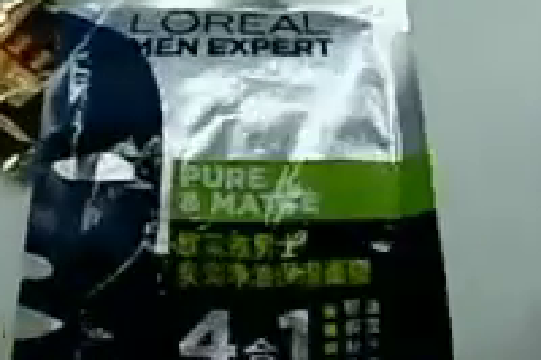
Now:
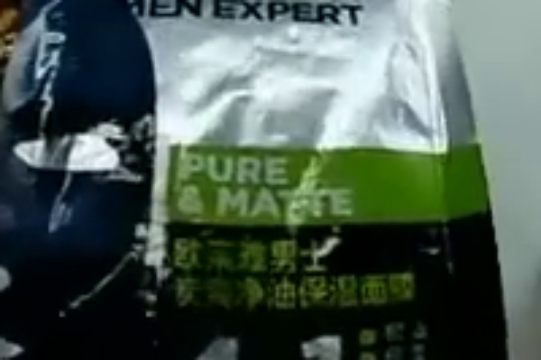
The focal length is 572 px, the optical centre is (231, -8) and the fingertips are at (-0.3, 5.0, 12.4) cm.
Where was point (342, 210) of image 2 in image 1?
[311, 208]
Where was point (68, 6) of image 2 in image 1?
[92, 48]
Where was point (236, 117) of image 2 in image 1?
[225, 136]
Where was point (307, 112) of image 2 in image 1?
[282, 130]
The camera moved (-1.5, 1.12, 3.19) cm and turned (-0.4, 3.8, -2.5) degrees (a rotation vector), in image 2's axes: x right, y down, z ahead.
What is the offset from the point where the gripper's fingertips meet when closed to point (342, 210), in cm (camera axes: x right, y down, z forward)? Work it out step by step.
Match in image 1: (311, 208)
Lens distortion: significant, but it mostly cancels in the depth
Without the rotation = (311, 208) rotated by (0.4, -3.8, 2.5) degrees = (263, 204)
Shift in x = 263 - 342 = -79 px
Pixels from centre = 263 - 231 = 32 px
Depth = (focal length * move right - pixels from centre * move ahead) / shift = (572 * (-1.5) - 32 * 3.19) / (-79) = (-858 - 102.08) / (-79) = -960.08 / (-79) = 12.2 cm
Right of the camera ≈ 2.5 cm
Down from the camera ≈ 4.9 cm
From the fingertips = (right, down, depth) - fingertips = (2.5, 4.9, 12.2) - (-0.3, 5.0, 12.4) = (2.8, -0.1, -0.2) cm
Between the fingers? maybe
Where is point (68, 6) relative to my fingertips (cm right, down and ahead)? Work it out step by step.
Match in image 1: (92, 48)
Lens distortion: small
Without the rotation = (92, 48) rotated by (0.4, -3.8, 2.5) degrees = (49, 38)
Shift in y = 38 - 6 = 32 px
Pixels from centre = 38 - (-8) = 46 px
Depth = (focal length * move down - pixels from centre * move ahead) / shift = (572 * 1.12 - 46 * 3.19) / 32 = (640.64 - 146.74) / 32 = 493.9 / 32 = 15.4 cm
Right of the camera = (x - centre x) * depth / focal length = (68 - 231) * 15.4 / 572 = -4.4 cm
Down from the camera = (y - centre y) * depth / focal length = (6 - (-8)) * 15.4 / 572 = 0.4 cm
From the fingertips = (right, down, depth) - fingertips = (-4.4, 0.4, 15.4) - (-0.3, 5.0, 12.4) = (-4.1, -4.6, 3.0) cm
Between the fingers? no
